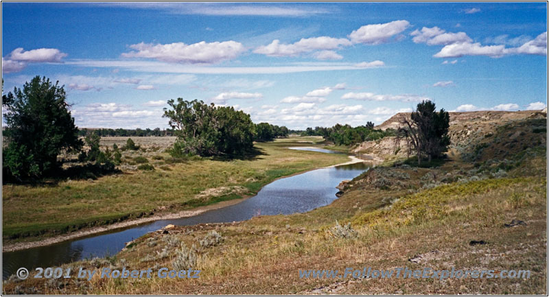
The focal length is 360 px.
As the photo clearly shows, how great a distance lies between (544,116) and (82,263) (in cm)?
8101

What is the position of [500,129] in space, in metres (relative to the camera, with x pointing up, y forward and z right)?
(3.44, 67.25, 41.99)

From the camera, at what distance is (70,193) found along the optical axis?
3734 cm

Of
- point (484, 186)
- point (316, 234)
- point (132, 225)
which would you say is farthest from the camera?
point (132, 225)

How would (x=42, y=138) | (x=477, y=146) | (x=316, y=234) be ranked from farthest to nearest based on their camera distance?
(x=477, y=146) > (x=42, y=138) > (x=316, y=234)

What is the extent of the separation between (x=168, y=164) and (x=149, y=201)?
23.0 meters

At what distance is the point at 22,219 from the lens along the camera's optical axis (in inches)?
1146

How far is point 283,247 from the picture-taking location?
14.6 m

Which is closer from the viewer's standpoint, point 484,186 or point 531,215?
point 531,215

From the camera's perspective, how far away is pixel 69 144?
43.6 m

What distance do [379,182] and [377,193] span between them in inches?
184

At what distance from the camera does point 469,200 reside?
19.8 meters

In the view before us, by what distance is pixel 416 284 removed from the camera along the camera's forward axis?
865 cm

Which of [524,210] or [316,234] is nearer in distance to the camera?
[524,210]

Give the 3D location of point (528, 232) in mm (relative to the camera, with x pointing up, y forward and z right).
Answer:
(-2680, 11500, 8073)

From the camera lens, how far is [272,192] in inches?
1879

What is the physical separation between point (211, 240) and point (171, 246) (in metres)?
2.20

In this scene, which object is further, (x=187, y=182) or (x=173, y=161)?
(x=173, y=161)

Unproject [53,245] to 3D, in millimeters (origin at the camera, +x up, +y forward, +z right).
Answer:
(-6662, 24938, -15191)

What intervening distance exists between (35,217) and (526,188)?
35032mm

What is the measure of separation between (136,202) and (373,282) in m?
33.3

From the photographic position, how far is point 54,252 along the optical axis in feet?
77.5

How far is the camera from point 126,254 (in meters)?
20.2
